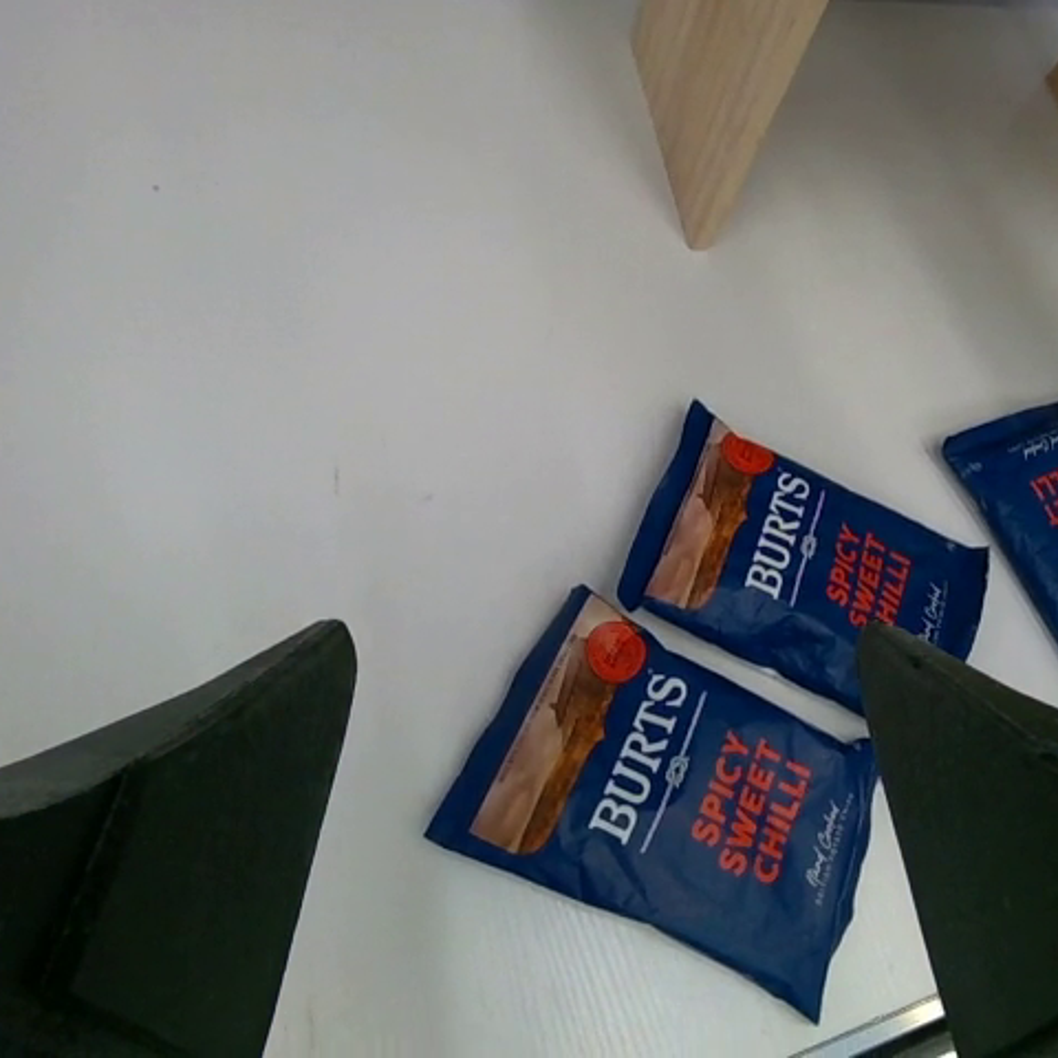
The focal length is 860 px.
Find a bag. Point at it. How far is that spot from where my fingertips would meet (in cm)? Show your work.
Where the fingertips would meet: pixel (611, 649), depth ≈ 14.9 cm
Bag: pixel (635, 783), depth ≈ 37.9 cm
Forward = object depth − fingertip depth = 37.9 − 14.9 = 23.0 cm
Right of the fingertips ≈ 0.8 cm
Down from the fingertips ≈ 8.9 cm
Straight-line distance = √(forward² + right² + down²) = √(23.0² + 0.8² + 8.9²) = 24.7 cm
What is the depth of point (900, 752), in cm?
13.0
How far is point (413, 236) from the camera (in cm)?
50.8
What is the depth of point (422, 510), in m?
0.439
